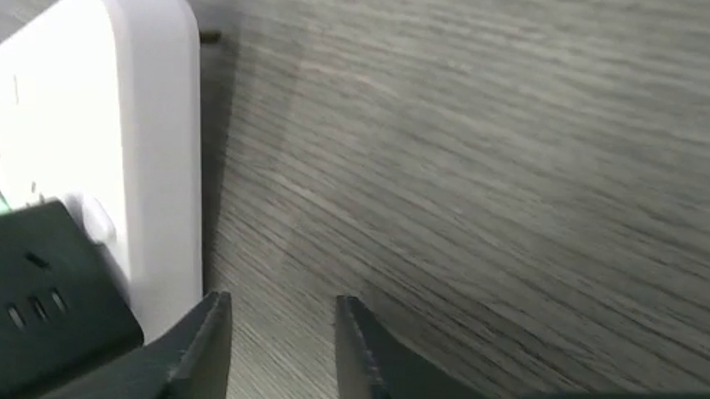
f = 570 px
1. Suppose the black cube socket gets nudged to the left in the picture; would it end up more centred?
no
2. If you push the black cube socket sideways from its left side, as seen from the camera, does it move toward the gripper or away from the gripper?
toward the gripper
3. Suppose you tipped the photo onto its side so its top edge faced right. Which of the black cube socket or the white socket block at pixel <79, 110> would sit nearer the right edge?
the white socket block
